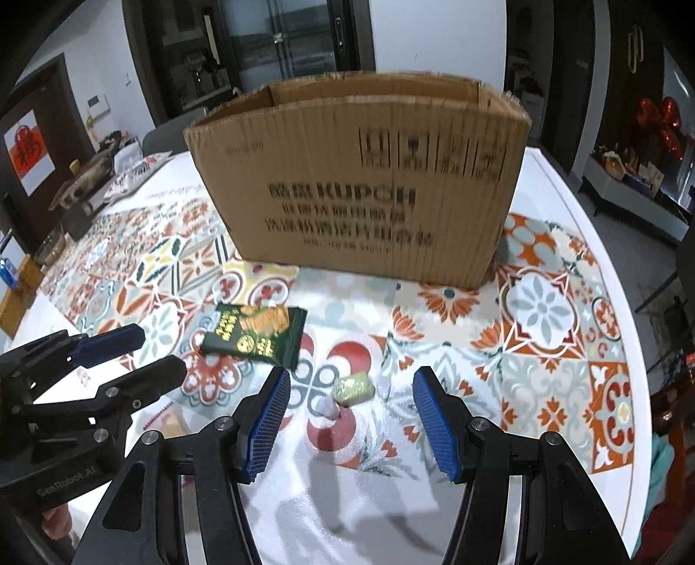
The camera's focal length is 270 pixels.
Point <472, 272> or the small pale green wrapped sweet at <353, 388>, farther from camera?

Point <472, 272> is farther.

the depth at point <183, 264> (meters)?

Depth: 0.280 meters.

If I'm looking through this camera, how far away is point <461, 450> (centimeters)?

Roughly 6.7 centimeters.

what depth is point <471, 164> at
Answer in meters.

Maybe 0.124 meters.

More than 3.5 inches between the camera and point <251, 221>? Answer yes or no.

yes

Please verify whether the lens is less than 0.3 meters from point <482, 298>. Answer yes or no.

yes

